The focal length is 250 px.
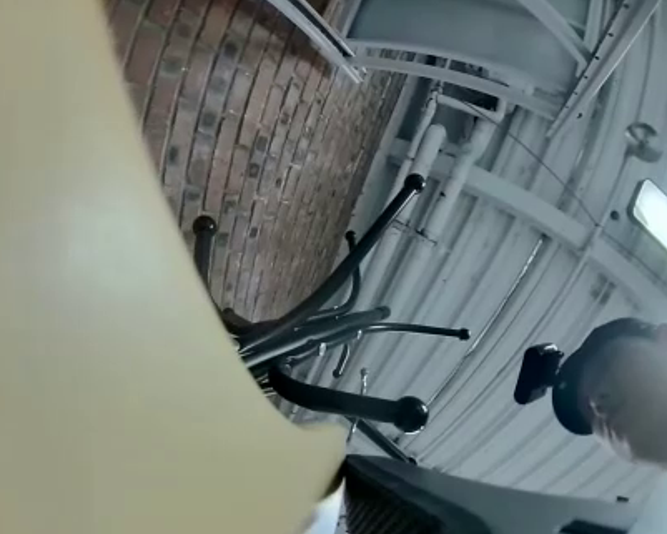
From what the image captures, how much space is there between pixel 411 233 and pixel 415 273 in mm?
203

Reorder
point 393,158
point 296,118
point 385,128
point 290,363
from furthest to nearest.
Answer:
point 393,158 → point 385,128 → point 296,118 → point 290,363

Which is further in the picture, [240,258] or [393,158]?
[393,158]

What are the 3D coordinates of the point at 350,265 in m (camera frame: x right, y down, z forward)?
(0.016, -0.002, 0.243)

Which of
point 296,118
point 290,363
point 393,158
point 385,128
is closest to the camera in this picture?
point 290,363

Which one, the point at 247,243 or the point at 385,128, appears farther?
the point at 385,128

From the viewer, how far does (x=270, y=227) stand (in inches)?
35.12

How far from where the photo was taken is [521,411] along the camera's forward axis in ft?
4.329

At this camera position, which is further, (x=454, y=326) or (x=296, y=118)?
(x=454, y=326)

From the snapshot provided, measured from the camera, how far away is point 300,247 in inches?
43.77

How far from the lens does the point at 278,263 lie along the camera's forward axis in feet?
3.360

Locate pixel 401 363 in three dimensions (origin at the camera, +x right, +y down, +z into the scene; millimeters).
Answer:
(508, 683, 1703)

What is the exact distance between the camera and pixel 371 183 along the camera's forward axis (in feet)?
4.665

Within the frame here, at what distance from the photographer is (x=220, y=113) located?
559 mm

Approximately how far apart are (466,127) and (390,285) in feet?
3.274

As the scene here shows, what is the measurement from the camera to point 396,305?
1.306 metres

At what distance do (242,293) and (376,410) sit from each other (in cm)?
85.2

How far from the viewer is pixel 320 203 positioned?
3.604 feet

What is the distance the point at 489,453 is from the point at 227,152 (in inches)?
92.84

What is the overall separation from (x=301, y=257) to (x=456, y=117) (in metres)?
1.173

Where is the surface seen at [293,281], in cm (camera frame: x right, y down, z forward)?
(-18.9, 6.8, 119.0)

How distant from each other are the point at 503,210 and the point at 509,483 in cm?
204.5

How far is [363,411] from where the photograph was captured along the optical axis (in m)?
0.135
